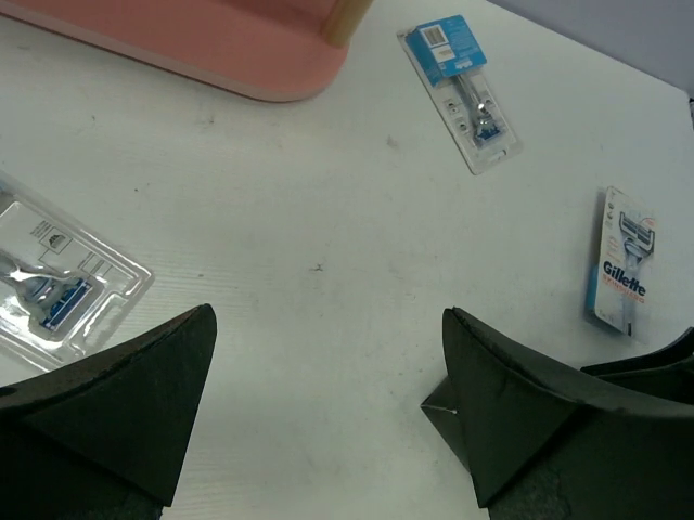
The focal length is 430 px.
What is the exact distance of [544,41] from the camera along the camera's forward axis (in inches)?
24.55

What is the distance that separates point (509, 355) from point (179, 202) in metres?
0.34

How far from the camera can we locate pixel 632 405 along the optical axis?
0.07m

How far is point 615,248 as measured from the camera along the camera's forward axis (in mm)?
564

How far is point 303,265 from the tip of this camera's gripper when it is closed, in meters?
0.26

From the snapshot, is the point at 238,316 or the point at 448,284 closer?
the point at 238,316

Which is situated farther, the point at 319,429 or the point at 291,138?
the point at 291,138

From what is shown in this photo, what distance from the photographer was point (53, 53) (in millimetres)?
351

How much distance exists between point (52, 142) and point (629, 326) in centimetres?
65.7

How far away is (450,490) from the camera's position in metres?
0.42

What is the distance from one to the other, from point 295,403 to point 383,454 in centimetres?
10.0

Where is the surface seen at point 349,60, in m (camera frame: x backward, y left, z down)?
(-0.471, -0.006, -0.227)

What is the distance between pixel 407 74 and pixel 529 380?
1.600ft

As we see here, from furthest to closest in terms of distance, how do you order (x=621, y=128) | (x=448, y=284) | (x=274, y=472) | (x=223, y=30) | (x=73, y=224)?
(x=621, y=128), (x=448, y=284), (x=223, y=30), (x=274, y=472), (x=73, y=224)

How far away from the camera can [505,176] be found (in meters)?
0.54

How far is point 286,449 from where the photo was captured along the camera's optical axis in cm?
36.5

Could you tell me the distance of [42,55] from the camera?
347 millimetres

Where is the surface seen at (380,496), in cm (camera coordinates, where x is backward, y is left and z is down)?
(-38.9, -3.2, 21.3)

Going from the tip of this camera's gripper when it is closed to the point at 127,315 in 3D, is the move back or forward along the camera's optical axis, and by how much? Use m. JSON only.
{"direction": "forward", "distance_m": 0.186}

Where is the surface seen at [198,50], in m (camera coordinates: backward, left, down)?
(-0.373, 0.129, -0.189)

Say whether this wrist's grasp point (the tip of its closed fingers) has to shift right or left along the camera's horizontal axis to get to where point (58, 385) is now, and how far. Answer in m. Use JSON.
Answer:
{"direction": "left", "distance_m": 0.049}

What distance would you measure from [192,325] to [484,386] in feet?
0.28

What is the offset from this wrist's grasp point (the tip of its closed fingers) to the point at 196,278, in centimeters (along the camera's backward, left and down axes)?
(-21.3, 12.1, -0.5)

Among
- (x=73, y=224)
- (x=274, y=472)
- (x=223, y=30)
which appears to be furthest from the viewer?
(x=223, y=30)

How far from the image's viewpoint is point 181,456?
0.387ft

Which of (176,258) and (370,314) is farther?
(370,314)

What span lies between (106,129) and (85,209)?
0.07 m
